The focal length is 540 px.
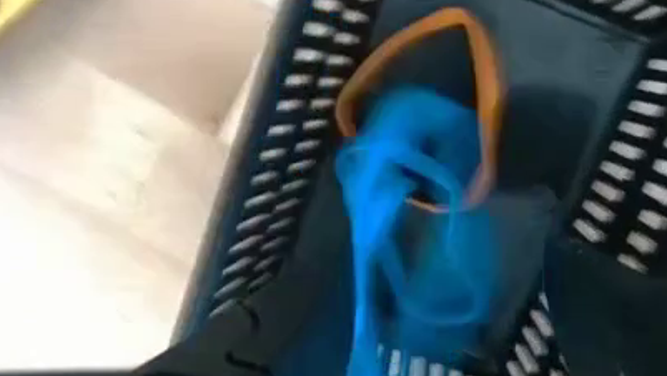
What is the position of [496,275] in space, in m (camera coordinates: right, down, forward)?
(0.056, 0.030, 0.181)

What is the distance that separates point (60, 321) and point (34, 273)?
20 millimetres

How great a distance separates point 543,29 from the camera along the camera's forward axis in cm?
16.2

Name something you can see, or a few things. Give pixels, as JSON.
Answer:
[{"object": "blue band", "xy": [410, 227]}, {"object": "orange band", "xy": [451, 77]}]

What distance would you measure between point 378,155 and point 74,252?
0.120 metres

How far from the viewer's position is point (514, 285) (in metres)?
0.181

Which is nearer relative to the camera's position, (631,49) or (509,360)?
(631,49)

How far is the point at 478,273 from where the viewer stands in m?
0.180

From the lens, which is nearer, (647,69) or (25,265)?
(647,69)

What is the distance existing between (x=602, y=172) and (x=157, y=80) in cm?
15.0

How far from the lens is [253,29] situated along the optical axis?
180 mm

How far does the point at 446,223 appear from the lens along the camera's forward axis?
17.7cm

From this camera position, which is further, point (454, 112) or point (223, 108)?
point (223, 108)

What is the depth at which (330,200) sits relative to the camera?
0.187 metres

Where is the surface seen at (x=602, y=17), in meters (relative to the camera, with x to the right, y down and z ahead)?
(0.084, -0.053, 0.156)

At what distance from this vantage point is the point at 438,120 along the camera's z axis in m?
0.165

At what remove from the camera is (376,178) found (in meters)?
0.165

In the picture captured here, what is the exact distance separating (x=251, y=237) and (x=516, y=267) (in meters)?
0.089
